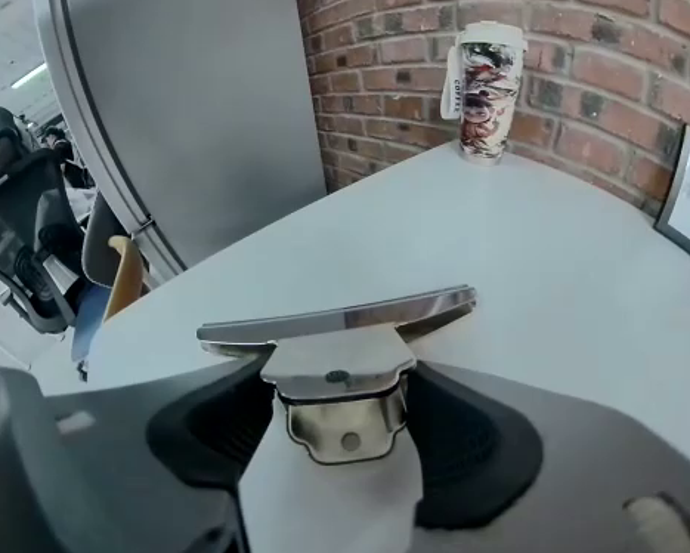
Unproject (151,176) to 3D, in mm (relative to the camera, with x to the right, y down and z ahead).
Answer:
(-395, -196, 337)

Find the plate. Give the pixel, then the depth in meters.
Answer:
[340, 318], 0.117 meters

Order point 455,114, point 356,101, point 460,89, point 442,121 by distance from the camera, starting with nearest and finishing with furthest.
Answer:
point 460,89, point 455,114, point 442,121, point 356,101

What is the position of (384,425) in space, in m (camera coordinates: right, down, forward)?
(0.015, 0.056, 0.077)

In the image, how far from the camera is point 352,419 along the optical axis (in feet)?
0.24

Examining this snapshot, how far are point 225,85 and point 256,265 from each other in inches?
17.81

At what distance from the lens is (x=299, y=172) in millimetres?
581

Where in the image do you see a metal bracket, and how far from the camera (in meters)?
(340, 399), 0.069 meters

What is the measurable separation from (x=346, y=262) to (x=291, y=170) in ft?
1.66

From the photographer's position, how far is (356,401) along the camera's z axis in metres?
0.07

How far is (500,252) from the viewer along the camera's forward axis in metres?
0.16

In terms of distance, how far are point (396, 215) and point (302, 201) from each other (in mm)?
509

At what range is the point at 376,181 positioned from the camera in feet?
0.84

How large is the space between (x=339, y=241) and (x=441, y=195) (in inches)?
4.97

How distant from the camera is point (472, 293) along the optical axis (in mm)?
127

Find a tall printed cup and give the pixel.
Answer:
(488, 87)

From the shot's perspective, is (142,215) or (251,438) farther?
(142,215)

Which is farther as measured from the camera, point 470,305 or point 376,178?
point 376,178

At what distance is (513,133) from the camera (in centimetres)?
27.6

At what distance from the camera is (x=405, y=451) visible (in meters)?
0.08
